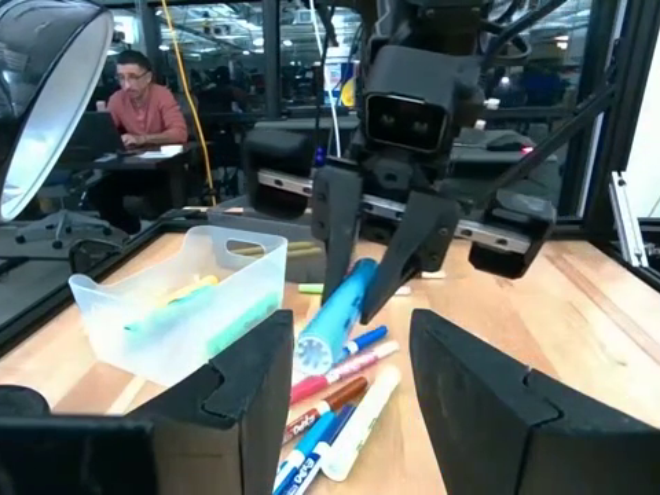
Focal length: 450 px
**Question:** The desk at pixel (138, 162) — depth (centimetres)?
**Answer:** I'd say 203.6 centimetres.

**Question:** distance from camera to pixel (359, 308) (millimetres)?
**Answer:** 223 millimetres, roughly.

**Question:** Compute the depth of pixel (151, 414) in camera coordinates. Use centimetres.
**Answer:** About 5.7 centimetres from the camera.

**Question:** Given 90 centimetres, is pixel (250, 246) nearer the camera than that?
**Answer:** yes

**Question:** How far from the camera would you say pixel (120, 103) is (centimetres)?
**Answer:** The depth is 248.8 centimetres.

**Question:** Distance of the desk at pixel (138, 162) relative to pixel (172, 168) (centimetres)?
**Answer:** I get 26.6 centimetres.

